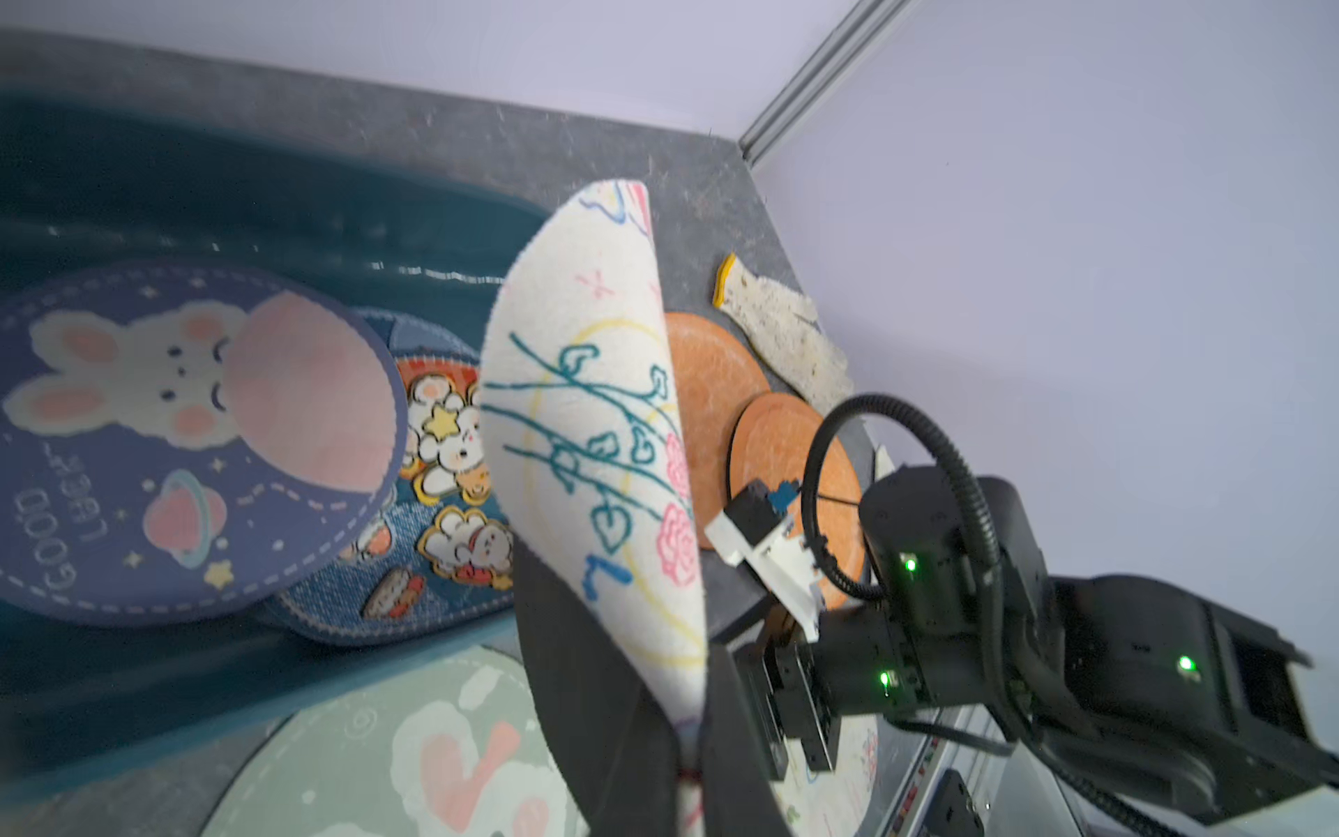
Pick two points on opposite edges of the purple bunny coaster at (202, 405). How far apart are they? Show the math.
Physical size ≈ 17.5 cm
Edges: (202, 262), (202, 618)
Size in pixels = 618 - 262 = 356 px
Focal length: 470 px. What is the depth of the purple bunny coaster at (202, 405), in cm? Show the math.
Depth = focal length · physical size / size in pixels = 470 · 17.5 / 356 = 23.1 cm
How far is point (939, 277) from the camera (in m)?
0.557
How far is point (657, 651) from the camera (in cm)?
6.8
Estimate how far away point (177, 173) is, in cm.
23.2
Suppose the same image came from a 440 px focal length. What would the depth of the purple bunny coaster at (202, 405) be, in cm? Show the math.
Depth = focal length · physical size / size in pixels = 440 · 17.5 / 356 = 21.6 cm
